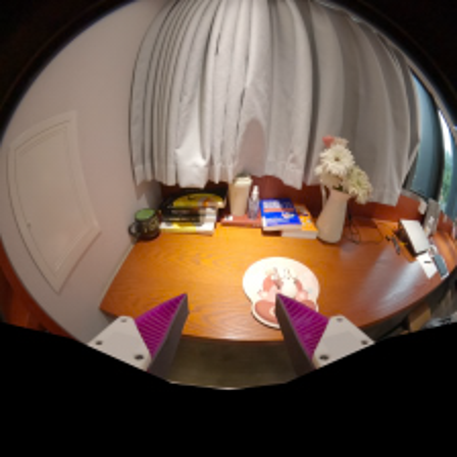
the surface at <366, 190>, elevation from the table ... 25.8cm.
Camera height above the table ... 41.4cm.
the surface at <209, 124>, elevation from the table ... 39.0cm.
